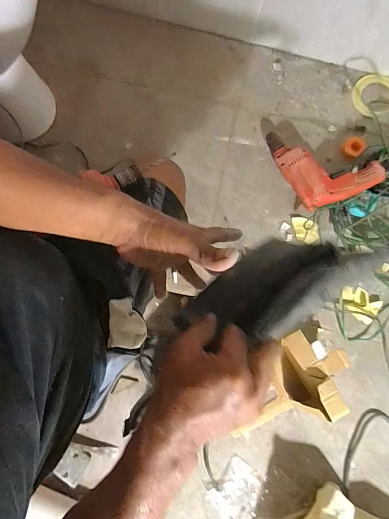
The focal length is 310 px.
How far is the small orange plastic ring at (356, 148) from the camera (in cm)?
75.7
